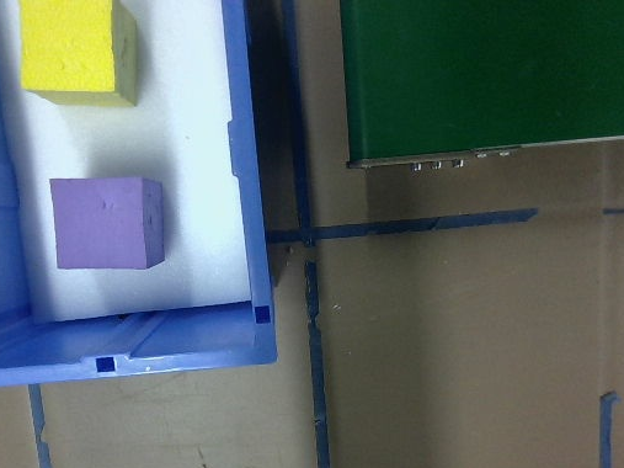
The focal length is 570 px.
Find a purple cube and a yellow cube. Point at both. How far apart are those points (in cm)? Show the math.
Purple cube: pixel (105, 222), depth ~ 36.5 cm
Yellow cube: pixel (75, 47), depth ~ 34.9 cm
Difference in the image plane ~ 10.6 cm
Depth difference = 36.5 - 34.9 = 1.6 cm
Total distance = sqrt(difference in the image plane**2 + depth difference**2) = sqrt(10.6**2 + 1.6**2) = 10.7 cm
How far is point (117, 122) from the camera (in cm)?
41.7
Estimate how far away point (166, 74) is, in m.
0.411
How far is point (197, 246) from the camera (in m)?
0.429
